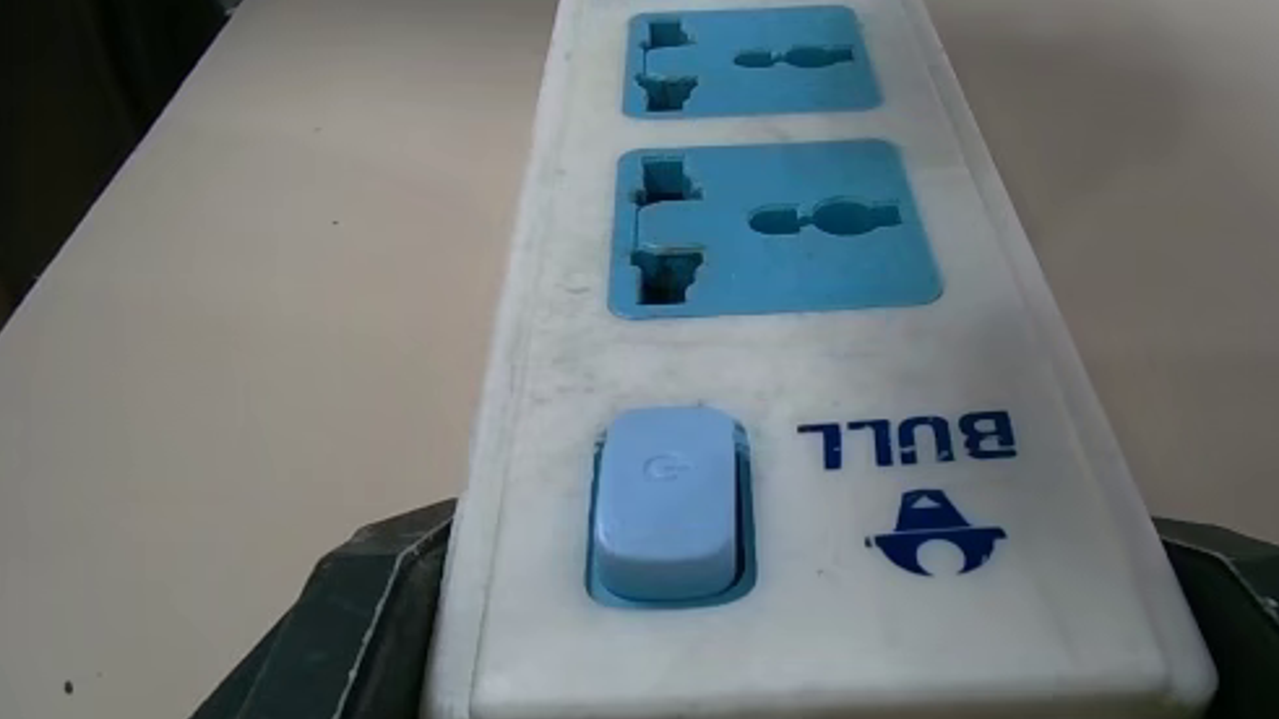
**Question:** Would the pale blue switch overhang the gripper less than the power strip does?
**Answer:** yes

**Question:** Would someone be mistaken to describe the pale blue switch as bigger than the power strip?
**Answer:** yes

